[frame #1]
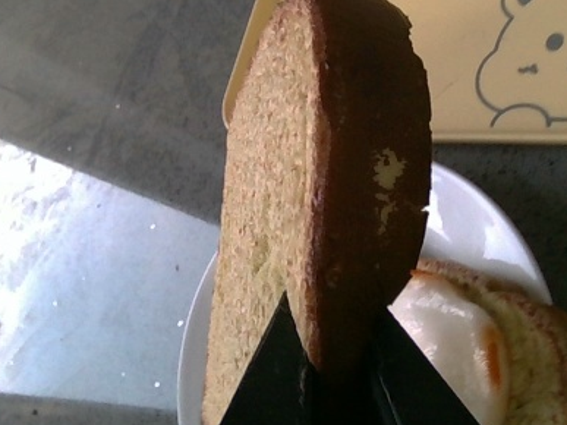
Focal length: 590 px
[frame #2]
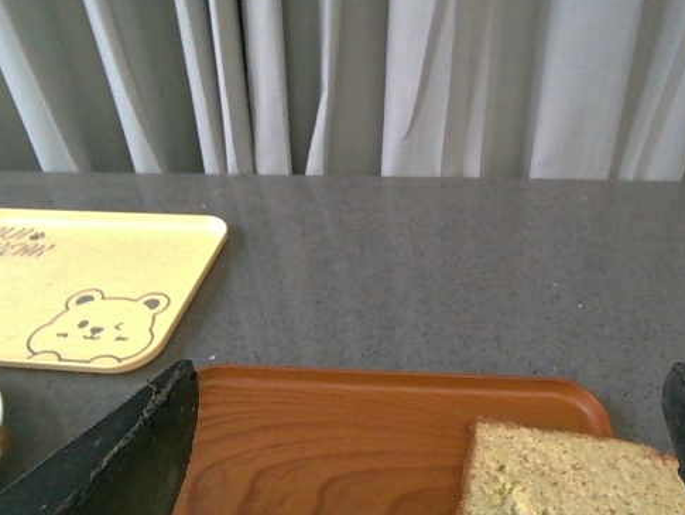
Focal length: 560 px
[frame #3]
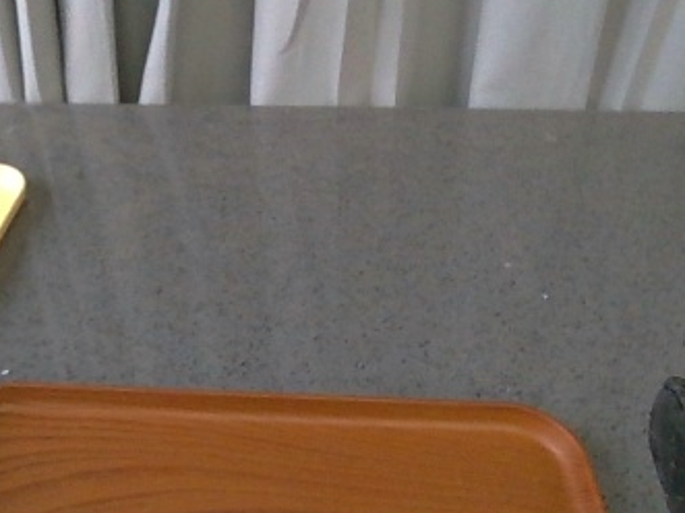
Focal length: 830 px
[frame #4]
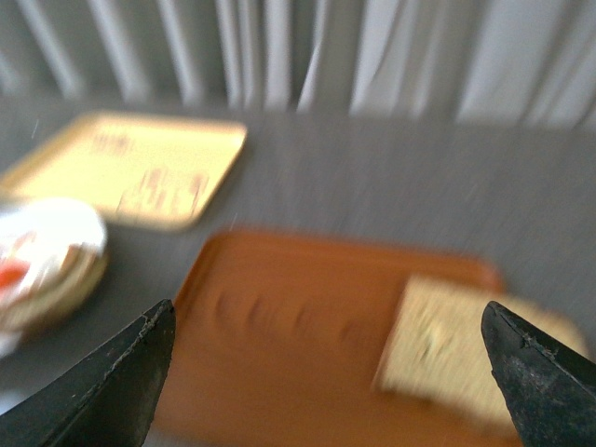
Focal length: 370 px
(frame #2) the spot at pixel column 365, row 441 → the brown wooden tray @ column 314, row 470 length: 4 cm
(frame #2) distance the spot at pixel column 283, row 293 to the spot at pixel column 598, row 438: 28 cm
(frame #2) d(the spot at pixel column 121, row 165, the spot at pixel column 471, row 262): 50 cm
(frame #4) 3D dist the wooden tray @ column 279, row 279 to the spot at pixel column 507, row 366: 30 cm
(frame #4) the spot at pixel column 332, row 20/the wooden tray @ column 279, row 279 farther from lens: The spot at pixel column 332, row 20
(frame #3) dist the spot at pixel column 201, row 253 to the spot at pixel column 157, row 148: 14 cm
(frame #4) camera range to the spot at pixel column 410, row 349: 30 cm
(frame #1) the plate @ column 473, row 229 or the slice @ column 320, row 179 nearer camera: The slice
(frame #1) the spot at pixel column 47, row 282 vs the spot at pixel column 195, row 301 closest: The spot at pixel column 195, row 301
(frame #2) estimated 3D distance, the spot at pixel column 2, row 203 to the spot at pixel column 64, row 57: 19 cm
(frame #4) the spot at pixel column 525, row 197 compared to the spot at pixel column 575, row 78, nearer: The spot at pixel column 525, row 197
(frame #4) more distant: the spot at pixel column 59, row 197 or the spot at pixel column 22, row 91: The spot at pixel column 22, row 91
